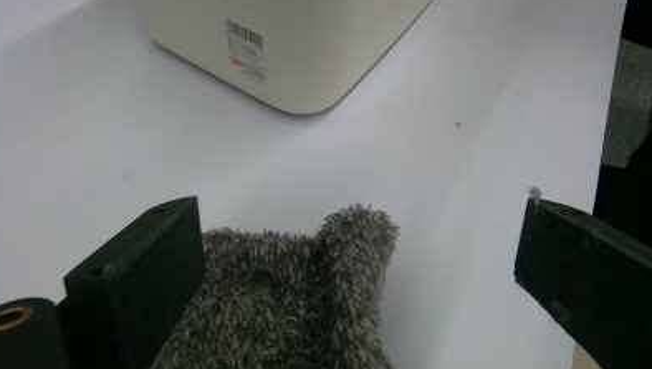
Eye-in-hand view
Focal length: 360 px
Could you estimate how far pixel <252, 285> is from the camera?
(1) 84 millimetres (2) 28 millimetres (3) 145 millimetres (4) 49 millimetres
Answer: 3
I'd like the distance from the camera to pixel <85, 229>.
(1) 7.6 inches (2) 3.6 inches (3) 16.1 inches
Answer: 1
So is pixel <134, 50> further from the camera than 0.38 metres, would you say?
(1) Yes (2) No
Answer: 2
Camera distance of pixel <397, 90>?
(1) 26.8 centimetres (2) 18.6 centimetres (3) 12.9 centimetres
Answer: 1
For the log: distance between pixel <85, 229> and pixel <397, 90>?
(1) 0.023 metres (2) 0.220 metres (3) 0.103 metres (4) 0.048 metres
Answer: 2
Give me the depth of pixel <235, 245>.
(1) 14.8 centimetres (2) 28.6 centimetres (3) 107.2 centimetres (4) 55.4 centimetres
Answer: 1
